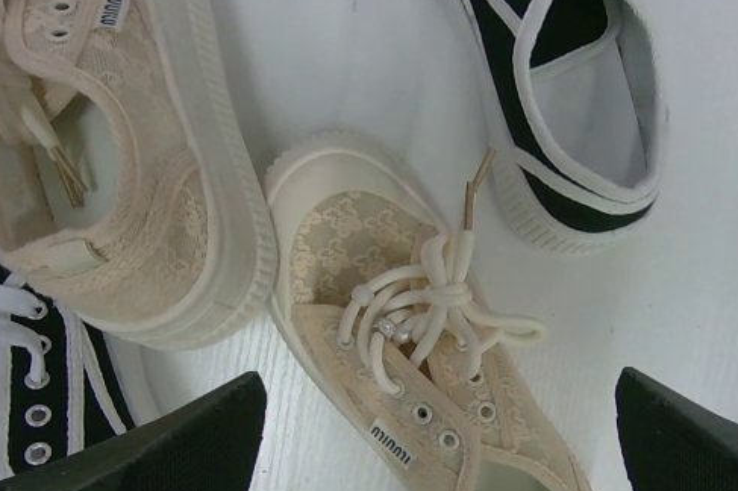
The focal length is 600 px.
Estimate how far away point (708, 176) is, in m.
0.329
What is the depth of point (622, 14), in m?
0.267
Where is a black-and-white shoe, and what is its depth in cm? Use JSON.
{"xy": [573, 94], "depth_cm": 29.5}
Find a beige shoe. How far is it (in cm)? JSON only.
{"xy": [381, 312], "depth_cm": 25.7}
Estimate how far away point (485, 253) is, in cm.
31.8
